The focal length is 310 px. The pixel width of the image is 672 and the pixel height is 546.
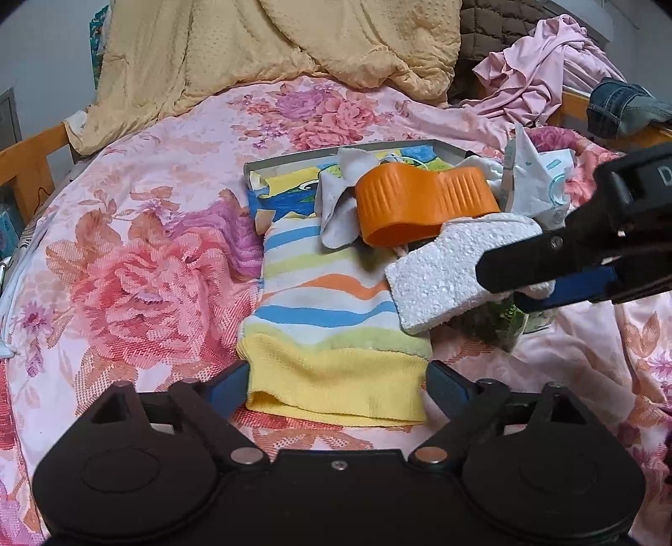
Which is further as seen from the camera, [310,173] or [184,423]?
[310,173]

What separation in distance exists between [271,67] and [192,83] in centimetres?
20.9

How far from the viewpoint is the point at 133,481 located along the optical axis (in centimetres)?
4.3

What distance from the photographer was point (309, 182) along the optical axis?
0.44 m

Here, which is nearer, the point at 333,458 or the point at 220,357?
the point at 333,458

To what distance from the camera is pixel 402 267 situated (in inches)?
7.45

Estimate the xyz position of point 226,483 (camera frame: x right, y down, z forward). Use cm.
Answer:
(-2.2, 3.8, 5.0)

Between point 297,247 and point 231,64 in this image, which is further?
point 231,64

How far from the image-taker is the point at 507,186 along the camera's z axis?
18.8 cm

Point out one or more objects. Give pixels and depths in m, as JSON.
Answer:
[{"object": "white foam block", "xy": [445, 269], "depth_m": 0.173}, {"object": "yellow cuff", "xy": [336, 385], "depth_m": 0.156}, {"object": "shallow grey box", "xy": [294, 162], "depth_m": 0.463}, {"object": "floral bed sheet", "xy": [126, 269], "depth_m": 0.206}, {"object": "yellow quilt", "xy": [273, 46], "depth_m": 0.663}]

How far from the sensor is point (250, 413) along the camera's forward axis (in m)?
0.15

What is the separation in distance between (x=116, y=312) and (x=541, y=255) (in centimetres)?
23.6

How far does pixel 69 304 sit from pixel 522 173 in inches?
12.71

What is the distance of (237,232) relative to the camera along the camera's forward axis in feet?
0.96

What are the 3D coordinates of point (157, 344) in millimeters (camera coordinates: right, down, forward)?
(-106, 32, 160)

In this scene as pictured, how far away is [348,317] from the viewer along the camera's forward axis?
0.598ft

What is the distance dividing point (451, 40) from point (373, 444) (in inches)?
37.44

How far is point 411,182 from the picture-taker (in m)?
0.18
